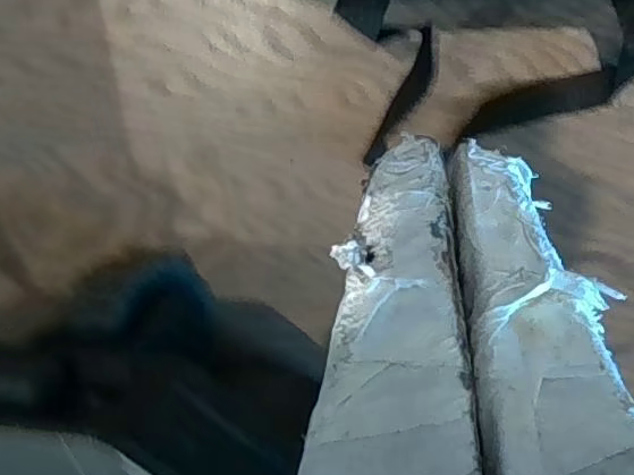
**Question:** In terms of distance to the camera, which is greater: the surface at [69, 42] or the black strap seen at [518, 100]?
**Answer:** the surface at [69, 42]

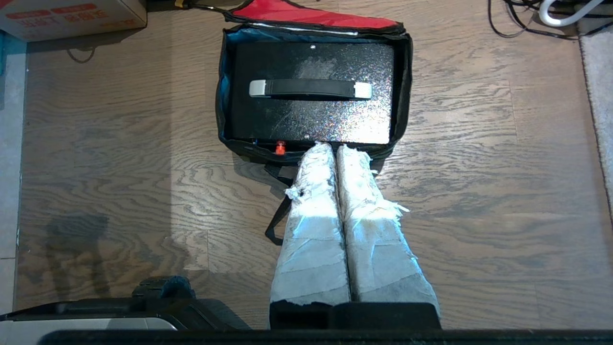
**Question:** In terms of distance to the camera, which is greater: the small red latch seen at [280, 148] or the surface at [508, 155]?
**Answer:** the surface at [508, 155]

